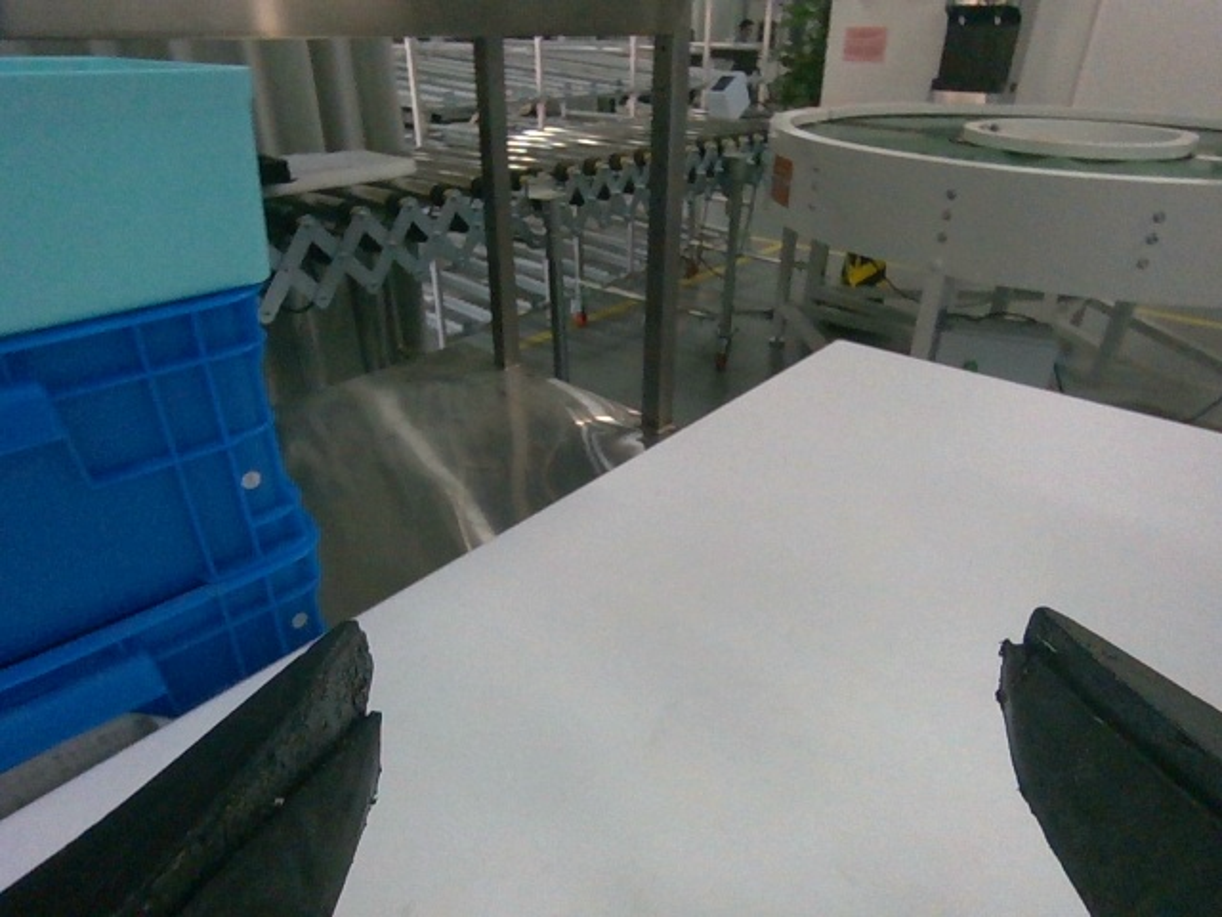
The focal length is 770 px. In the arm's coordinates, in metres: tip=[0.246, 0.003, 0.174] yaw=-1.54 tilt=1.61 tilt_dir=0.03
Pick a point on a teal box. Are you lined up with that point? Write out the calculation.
Teal box: at (115, 172)
Going straight down, the gripper lands: below the image
Error right in the image ≈ -0.233 m
Error up in the image ≈ 0.285 m
Image right, in the arm's axes = (cos(yaw), sin(yaw)) = (cos(-1.54), sin(-1.54)) = (0.031, -1.000)
Image up, in the arm's axes = (-sin(yaw), cos(yaw)) = (1.000, 0.031)
Move = error right × image right + error up × image up = -0.233 × (0.031, -1.000) + 0.285 × (1.000, 0.031) = (0.278, 0.242) m
Target = tip + move = (0.246, 0.003) + (0.278, 0.242) = (0.524, 0.245) m
Length of the move = √(0.278² + 0.242²) = 0.369 m
Lined up (within 0.02 m)? 0.369 ≥ 0.02, so no
